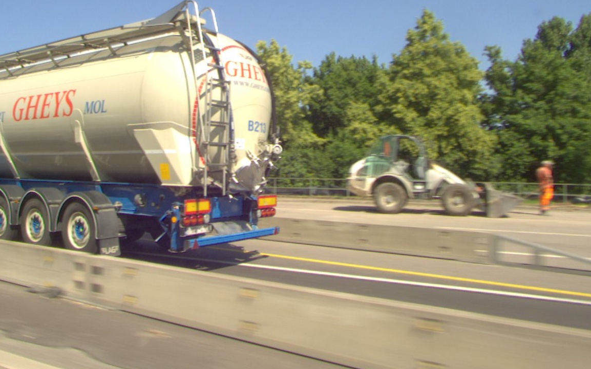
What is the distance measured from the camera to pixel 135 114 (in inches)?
289

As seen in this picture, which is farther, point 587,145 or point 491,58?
point 491,58

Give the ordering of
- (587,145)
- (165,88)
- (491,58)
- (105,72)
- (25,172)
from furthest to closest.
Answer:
1. (491,58)
2. (587,145)
3. (25,172)
4. (105,72)
5. (165,88)

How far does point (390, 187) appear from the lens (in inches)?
702

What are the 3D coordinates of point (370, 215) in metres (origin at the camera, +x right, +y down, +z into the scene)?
(2.43, 0.98, 17.50)

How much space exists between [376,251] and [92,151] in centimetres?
557

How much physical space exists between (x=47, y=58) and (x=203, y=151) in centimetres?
457

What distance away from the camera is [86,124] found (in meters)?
7.95

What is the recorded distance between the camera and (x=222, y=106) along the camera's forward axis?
6930mm

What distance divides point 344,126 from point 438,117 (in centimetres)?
721

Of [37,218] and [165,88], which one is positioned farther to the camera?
[37,218]

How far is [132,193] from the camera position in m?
8.15

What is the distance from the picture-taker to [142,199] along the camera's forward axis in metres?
8.02

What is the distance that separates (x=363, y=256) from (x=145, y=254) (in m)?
4.04

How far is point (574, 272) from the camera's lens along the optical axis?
8451 millimetres

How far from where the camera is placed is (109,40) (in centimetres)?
792

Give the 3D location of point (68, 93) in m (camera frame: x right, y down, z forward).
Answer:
(-3.91, -1.51, 8.16)

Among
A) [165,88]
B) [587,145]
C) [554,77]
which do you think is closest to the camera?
[165,88]

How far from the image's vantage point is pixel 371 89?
3372cm

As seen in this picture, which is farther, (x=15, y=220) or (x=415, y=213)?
(x=415, y=213)

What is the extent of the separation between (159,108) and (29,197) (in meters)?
3.99

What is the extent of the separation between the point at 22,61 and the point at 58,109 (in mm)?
2304

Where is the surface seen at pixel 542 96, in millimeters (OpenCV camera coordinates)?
(13956, -4894, 31262)
